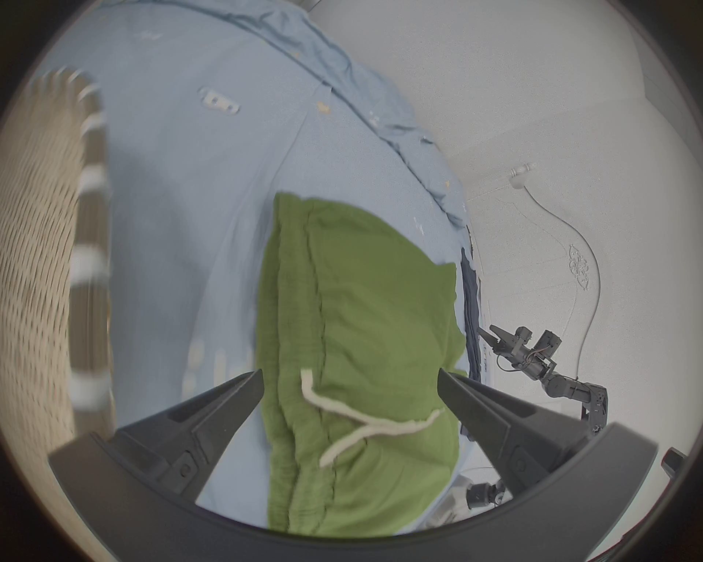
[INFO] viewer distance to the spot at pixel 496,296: 32.8 in.
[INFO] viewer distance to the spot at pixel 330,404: 4.7 in.
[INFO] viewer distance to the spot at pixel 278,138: 6.7 in.
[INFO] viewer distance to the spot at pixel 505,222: 34.6 in.
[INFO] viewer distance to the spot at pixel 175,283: 3.5 in.
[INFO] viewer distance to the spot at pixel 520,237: 31.4 in.
